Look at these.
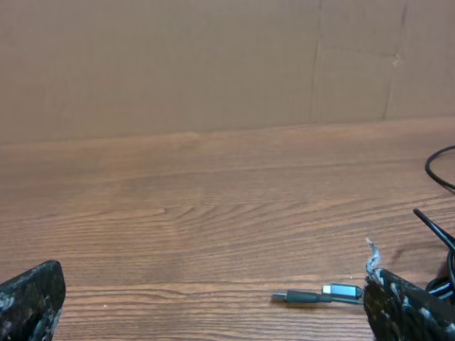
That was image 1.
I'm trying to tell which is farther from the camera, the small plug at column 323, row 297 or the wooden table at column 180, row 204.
the wooden table
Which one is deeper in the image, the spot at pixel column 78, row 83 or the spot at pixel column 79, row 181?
the spot at pixel column 78, row 83
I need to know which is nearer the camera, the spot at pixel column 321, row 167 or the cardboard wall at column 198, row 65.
the spot at pixel column 321, row 167
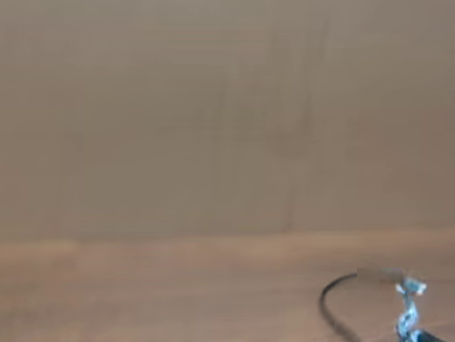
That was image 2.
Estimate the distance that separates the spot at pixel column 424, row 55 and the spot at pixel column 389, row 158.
approx. 17.0 centimeters
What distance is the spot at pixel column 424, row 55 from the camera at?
approx. 74.0 centimeters
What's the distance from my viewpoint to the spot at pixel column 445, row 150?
approx. 82.0 centimeters
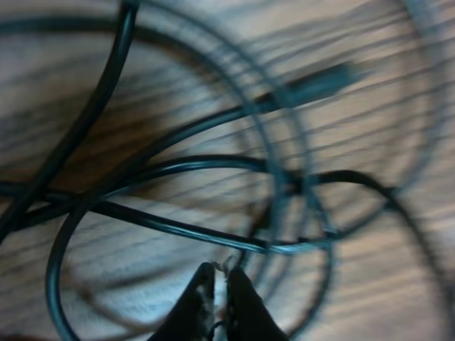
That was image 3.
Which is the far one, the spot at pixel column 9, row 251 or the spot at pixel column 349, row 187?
the spot at pixel column 349, row 187
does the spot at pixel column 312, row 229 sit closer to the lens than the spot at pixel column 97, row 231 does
no
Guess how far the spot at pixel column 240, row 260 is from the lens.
approx. 13.1 centimeters
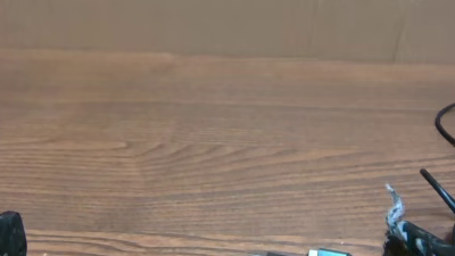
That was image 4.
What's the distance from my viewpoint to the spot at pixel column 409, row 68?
approx. 59.3 centimeters
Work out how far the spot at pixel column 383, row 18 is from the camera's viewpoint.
approx. 57.9 centimeters
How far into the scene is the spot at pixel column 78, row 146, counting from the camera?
approx. 38.7 centimeters
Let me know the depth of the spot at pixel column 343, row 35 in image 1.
approx. 52.5 centimeters
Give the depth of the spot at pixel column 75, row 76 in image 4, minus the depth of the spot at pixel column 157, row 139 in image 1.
-7.9 centimeters
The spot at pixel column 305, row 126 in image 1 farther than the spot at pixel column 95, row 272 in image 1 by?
approx. 28.0 centimeters
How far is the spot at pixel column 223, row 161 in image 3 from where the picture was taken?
approx. 11.8 centimeters
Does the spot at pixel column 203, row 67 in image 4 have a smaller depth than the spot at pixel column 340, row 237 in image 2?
yes
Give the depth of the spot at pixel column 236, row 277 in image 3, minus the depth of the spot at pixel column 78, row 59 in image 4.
-48.1 centimeters
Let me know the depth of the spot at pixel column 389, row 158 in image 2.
approx. 79.8 centimeters
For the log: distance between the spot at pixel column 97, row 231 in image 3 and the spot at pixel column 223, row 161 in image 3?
approx. 5.3 centimeters
